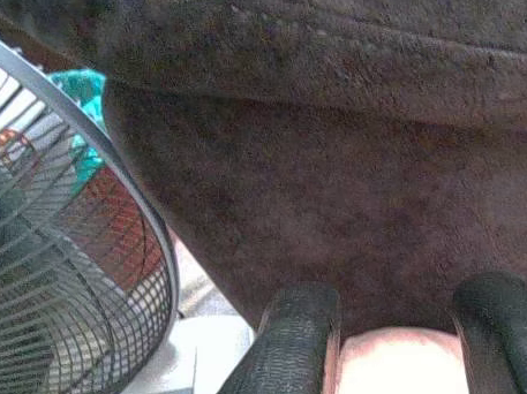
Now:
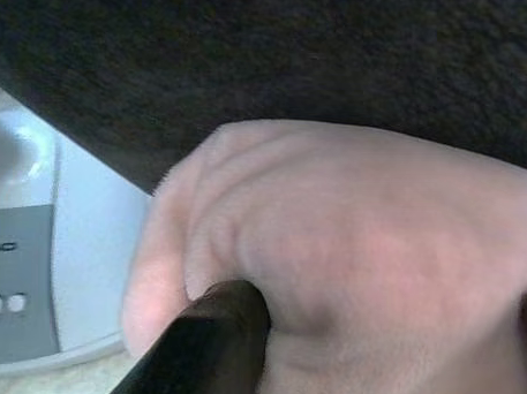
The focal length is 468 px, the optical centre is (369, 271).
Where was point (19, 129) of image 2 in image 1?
[173, 341]
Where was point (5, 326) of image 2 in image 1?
out of view
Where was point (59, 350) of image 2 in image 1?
out of view
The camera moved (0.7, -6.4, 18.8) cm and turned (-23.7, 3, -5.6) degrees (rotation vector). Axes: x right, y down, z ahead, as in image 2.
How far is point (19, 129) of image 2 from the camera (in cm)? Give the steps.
Match in image 1: (173, 341)
Lens distortion: too large to triangulate
Depth by eye ≈ 37.5 cm
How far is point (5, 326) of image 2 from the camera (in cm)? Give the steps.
Match in image 1: out of view, so can't triangulate
Depth by eye ≈ 33.8 cm
